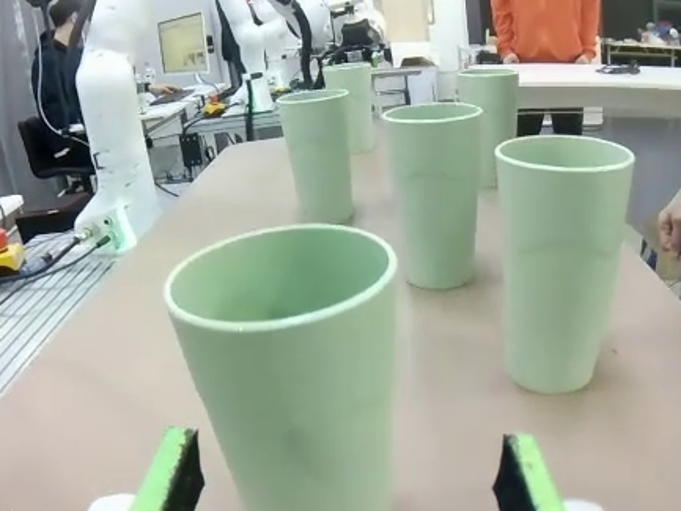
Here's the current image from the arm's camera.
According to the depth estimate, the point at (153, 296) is 24.6 inches from the camera.
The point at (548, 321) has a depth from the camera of 12.8 inches.
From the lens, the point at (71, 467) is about 14.3 inches away.
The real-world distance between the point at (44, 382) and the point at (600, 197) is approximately 19.2 inches.
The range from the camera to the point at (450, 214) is 19.3 inches.
